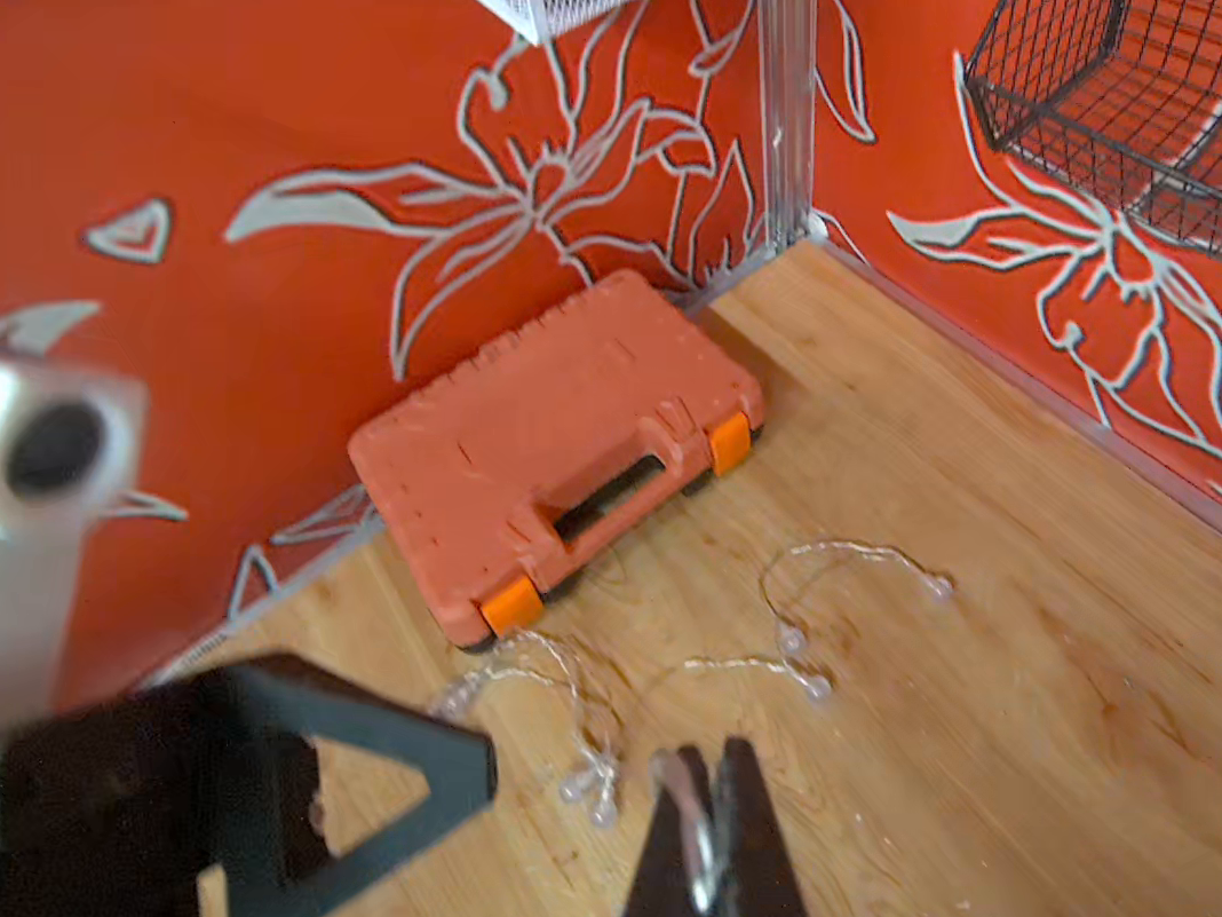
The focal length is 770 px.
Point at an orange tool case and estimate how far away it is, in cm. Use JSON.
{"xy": [522, 461], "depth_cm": 55.2}
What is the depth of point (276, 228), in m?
0.476
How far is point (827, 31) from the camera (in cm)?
64.3
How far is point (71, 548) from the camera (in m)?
0.182
